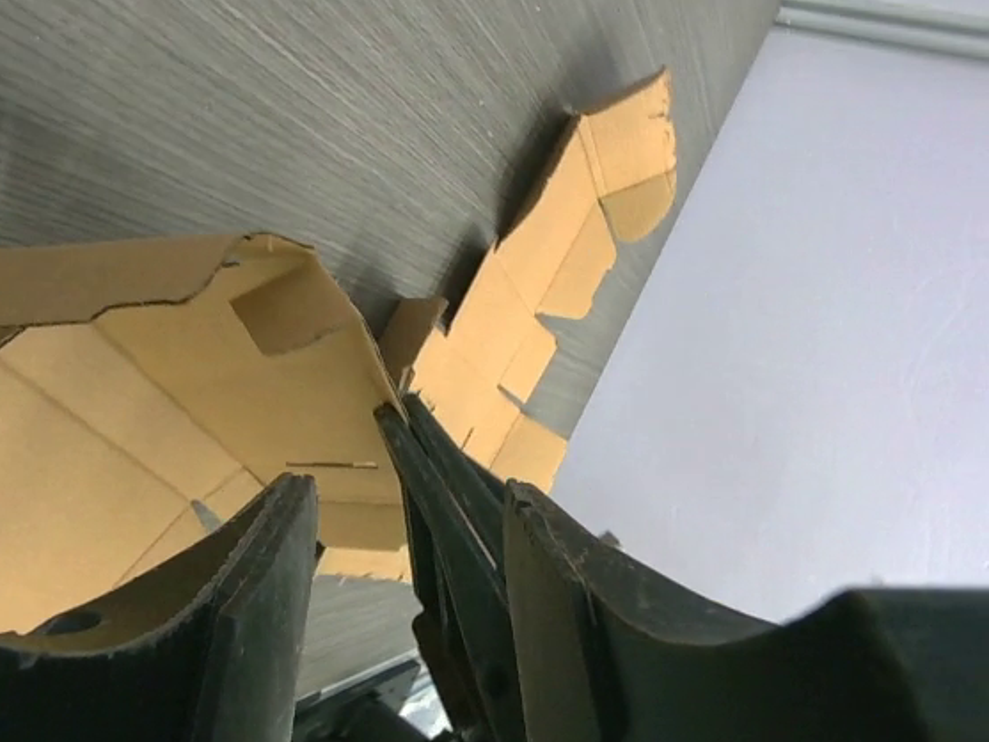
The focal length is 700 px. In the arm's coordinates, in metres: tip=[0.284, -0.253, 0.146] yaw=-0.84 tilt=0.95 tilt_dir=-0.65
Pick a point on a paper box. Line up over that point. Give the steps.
Paper box: pixel (84, 391)
Where the gripper would land: (52, 297)
Offset right in the image ≈ -0.002 m
Offset up in the image ≈ -0.035 m
Image right, in the arm's axes = (cos(yaw), sin(yaw)) = (cos(-0.84), sin(-0.84)) = (0.667, -0.745)
Image up, in the arm's axes = (-sin(yaw), cos(yaw)) = (0.745, 0.667)
Move = offset right * image right + offset up * image up = -0.002 * (0.667, -0.745) + (-0.035) * (0.745, 0.667) = (-0.027, -0.022) m
Target = tip + move = (0.284, -0.253) + (-0.027, -0.022) = (0.257, -0.275) m
Length of the move = sqrt((-0.027)^2 + (-0.022)^2) = 0.035 m
Lined up already (within 0.02 m)? 0.035 >= 0.02, so no
